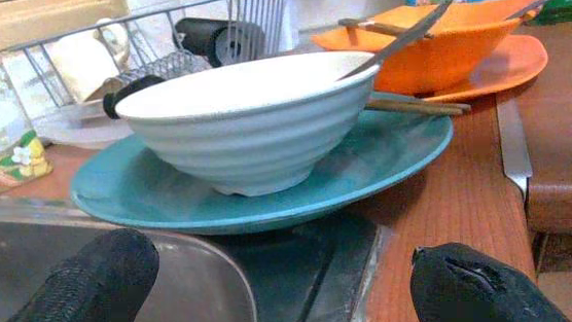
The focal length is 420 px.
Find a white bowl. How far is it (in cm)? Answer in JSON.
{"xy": [248, 127], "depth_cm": 19.4}
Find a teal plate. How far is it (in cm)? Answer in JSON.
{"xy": [124, 185], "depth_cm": 27.1}
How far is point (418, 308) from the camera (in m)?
0.098
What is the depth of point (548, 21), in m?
0.544
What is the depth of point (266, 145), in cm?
20.8
